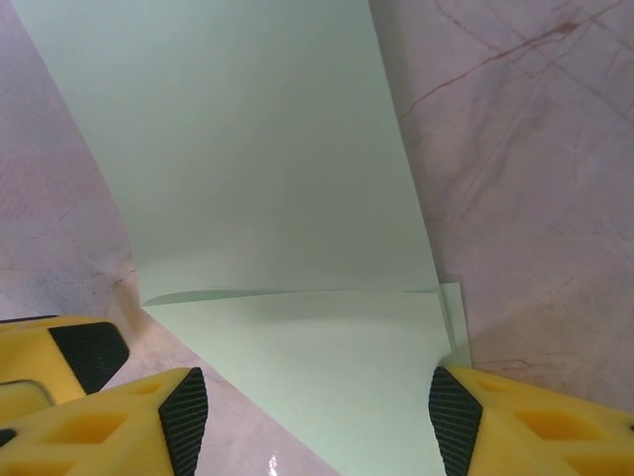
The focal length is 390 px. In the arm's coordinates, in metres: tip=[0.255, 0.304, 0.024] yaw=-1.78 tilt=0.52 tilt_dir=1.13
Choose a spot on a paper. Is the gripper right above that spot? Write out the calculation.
Paper: at (236, 121)
Spot straight below the gripper: (341, 357)
Gap right in the picture ≈ -0.029 m
Gap up in the picture ≈ 0.060 m
Picture right, in the arm's axes = (cos(yaw), sin(yaw)) = (cos(-1.78), sin(-1.78)) = (-0.208, -0.978)
Picture up, in the arm's axes = (-sin(yaw), cos(yaw)) = (0.978, -0.208)
Move = gap right * picture right + gap up * picture up = -0.029 * (-0.208, -0.978) + 0.060 * (0.978, -0.208) = (0.065, 0.016) m
New position = tip + move = (0.255, 0.304) + (0.065, 0.016) = (0.320, 0.320) m
Length of the move = sqrt(0.065^2 + 0.016^2) = 0.067 m
Lined up (within 0.02 m)? 0.067 >= 0.02, so no
